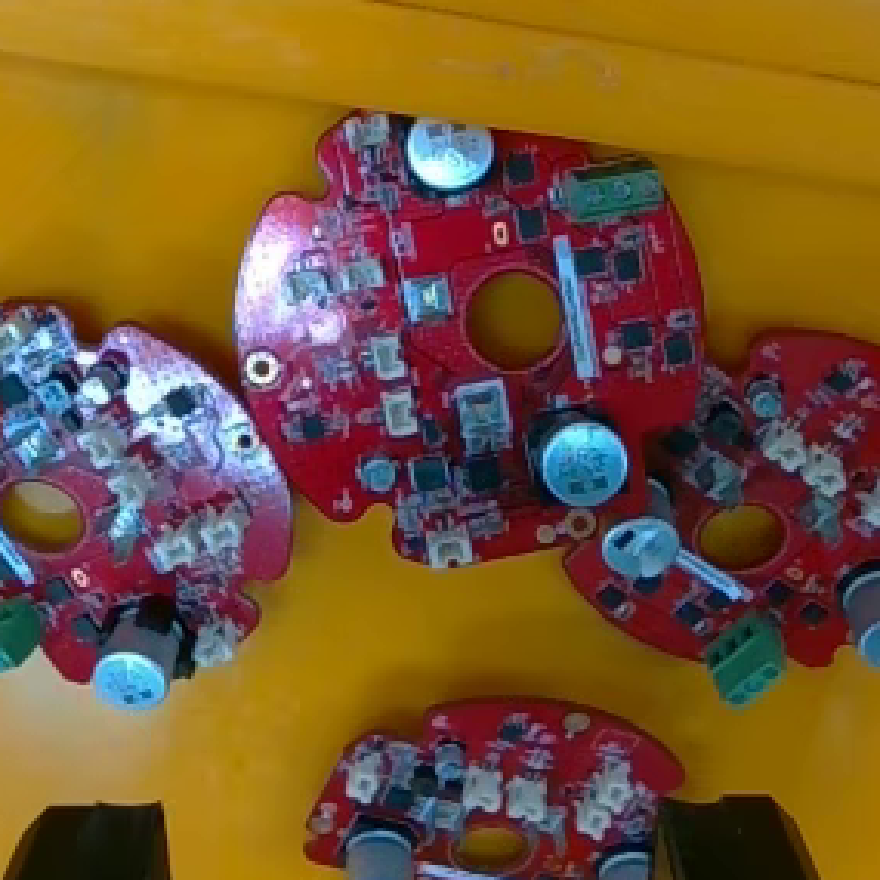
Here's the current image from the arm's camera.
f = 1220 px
the green connector at (754,656) - width	20 millimetres
